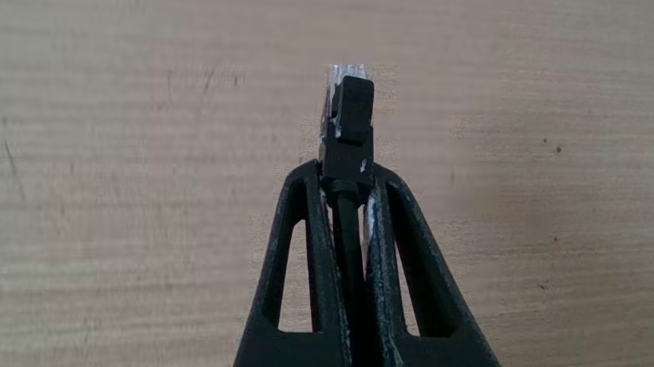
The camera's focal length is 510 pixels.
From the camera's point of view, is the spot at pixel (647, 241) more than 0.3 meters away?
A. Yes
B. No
B. No
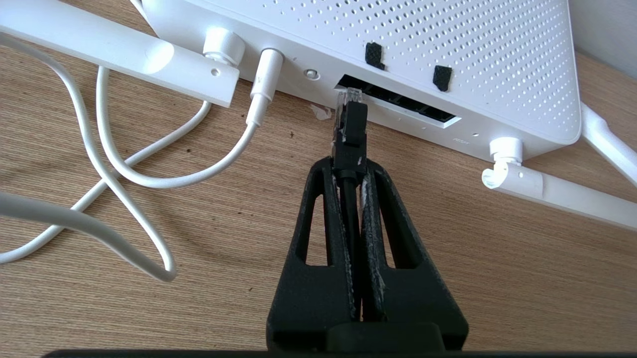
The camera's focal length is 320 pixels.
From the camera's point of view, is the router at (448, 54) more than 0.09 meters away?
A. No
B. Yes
B. Yes
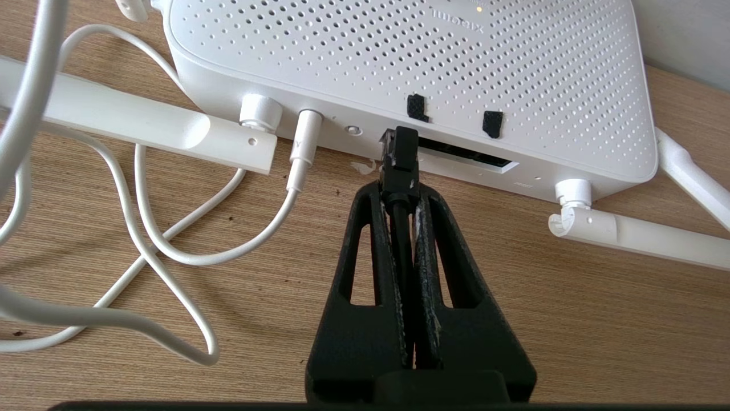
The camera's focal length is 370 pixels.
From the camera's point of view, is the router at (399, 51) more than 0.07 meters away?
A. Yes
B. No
A. Yes
